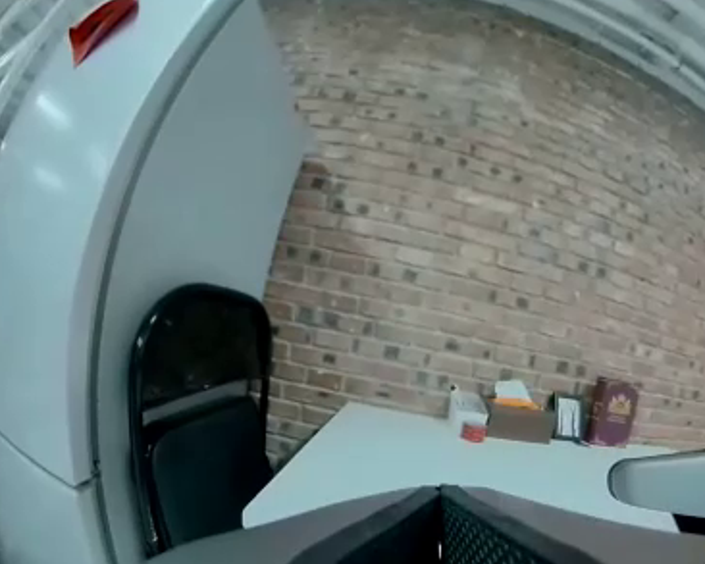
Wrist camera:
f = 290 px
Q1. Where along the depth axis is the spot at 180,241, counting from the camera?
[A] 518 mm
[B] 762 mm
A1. A

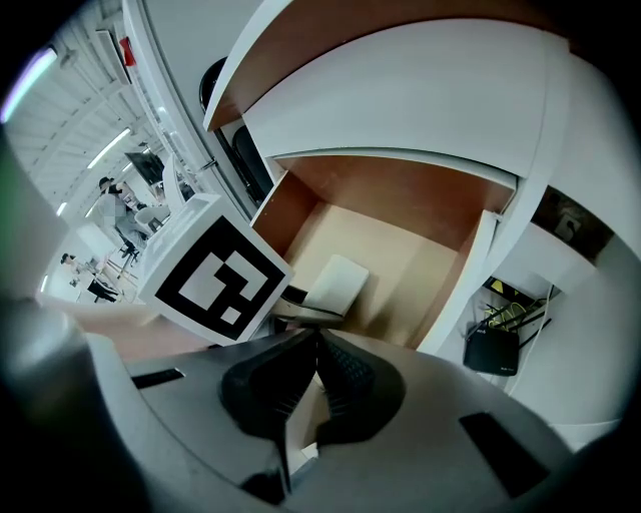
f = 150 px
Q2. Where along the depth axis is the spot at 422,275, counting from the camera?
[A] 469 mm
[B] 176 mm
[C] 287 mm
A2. B

